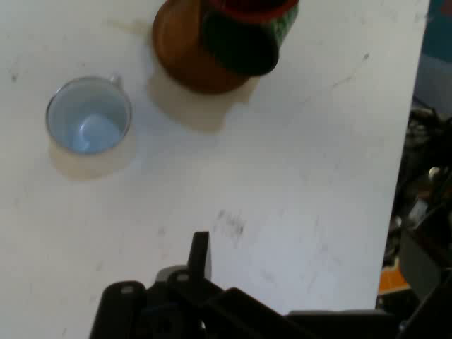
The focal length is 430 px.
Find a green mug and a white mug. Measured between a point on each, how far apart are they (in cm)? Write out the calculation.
Green mug: at (244, 42), depth ≈ 48.5 cm
White mug: at (89, 125), depth ≈ 53.3 cm
Offset in the image plane ≈ 21.0 cm
Depth offset = 53.3 - 48.5 = 4.8 cm
Straight-line distance = √(offset in the image plane² + depth offset²) = √(21.0² + 4.8²) = 21.5 cm
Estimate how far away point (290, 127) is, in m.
0.547
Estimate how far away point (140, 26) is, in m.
0.578
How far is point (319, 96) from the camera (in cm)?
56.1
